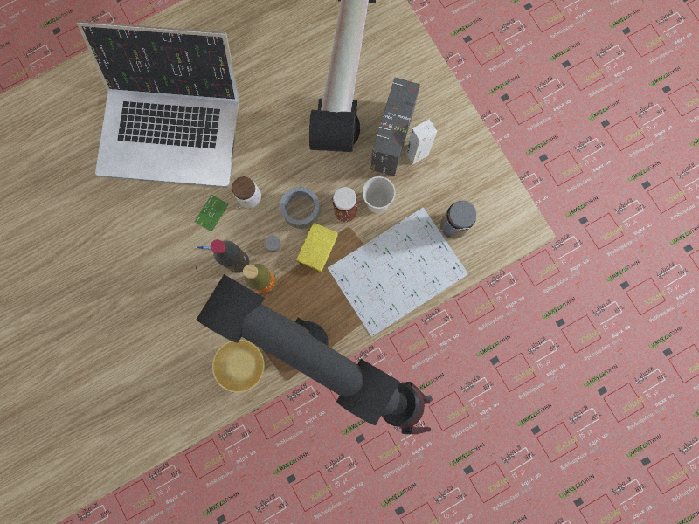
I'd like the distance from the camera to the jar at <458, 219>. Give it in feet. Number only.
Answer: 4.6
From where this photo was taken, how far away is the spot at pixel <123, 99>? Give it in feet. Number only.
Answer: 5.2
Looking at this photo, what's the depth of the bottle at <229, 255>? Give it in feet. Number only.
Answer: 4.5
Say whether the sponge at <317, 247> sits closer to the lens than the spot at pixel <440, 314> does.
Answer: Yes.
